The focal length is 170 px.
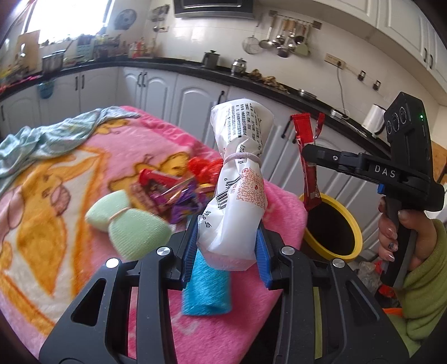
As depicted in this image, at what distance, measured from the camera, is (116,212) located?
0.669 feet

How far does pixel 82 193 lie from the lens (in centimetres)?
24.0

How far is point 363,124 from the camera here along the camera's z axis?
863mm

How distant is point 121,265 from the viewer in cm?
6.3

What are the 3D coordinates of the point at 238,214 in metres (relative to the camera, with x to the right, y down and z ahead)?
(0.009, 0.021, 0.102)

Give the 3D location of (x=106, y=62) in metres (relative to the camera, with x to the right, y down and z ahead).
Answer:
(-1.155, -1.133, 1.096)

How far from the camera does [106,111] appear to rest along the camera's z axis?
528 millimetres

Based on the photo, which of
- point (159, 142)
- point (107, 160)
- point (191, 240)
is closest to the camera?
point (191, 240)

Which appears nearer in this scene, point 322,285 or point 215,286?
point 322,285

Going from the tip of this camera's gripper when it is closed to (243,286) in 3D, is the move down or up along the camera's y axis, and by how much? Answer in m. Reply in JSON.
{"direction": "down", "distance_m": 0.115}

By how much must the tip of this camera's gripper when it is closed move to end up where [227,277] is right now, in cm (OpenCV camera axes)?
(0.5, 8.4, 5.2)

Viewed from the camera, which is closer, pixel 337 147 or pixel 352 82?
pixel 337 147

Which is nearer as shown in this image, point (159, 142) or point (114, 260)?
point (114, 260)

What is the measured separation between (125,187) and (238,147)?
25.4 centimetres

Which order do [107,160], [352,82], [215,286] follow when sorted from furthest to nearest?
[352,82]
[107,160]
[215,286]

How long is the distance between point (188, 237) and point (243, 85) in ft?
2.878

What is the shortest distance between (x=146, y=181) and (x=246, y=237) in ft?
0.822

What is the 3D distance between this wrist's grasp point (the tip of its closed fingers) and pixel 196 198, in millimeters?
141

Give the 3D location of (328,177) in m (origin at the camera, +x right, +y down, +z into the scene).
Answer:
(0.550, -0.005, 0.787)

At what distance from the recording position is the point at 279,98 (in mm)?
738

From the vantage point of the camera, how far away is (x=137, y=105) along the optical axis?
1.273m

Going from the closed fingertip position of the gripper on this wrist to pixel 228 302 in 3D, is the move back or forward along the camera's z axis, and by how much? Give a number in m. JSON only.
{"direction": "forward", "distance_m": 0.028}

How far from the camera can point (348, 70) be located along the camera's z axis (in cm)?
84.0

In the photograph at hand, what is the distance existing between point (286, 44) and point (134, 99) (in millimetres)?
1344

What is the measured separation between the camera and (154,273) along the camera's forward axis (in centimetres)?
6.0

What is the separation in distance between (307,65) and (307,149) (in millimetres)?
1288

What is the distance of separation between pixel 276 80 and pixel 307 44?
0.418 meters
